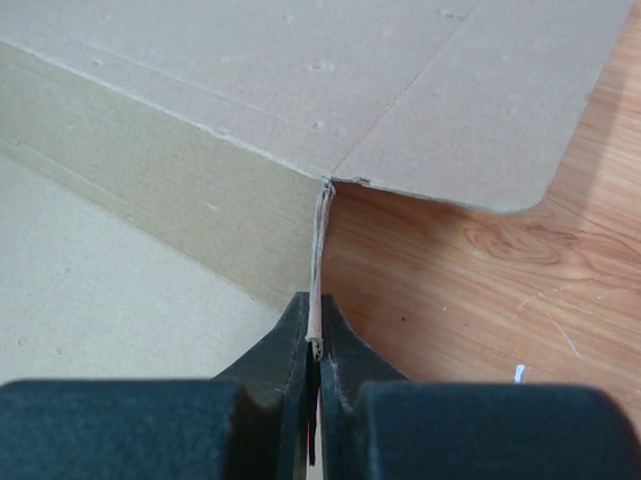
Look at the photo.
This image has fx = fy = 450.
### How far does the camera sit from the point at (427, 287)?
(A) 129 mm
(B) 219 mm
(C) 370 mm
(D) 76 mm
B

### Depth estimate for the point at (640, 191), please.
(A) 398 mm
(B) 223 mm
B

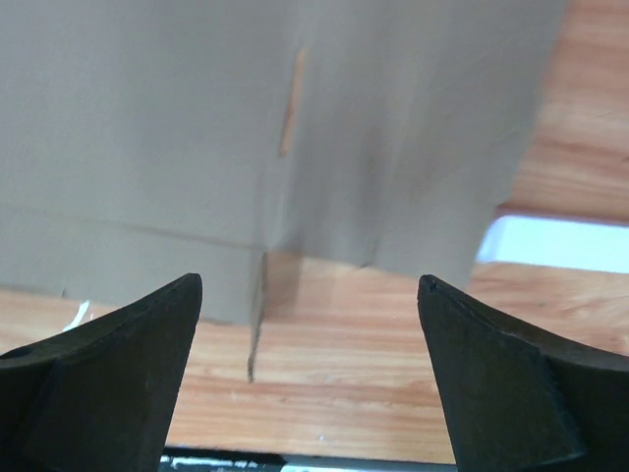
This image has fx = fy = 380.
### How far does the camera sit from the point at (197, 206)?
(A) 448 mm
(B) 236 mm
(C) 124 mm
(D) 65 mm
B

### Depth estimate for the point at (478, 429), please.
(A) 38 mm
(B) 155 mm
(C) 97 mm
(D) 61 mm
C

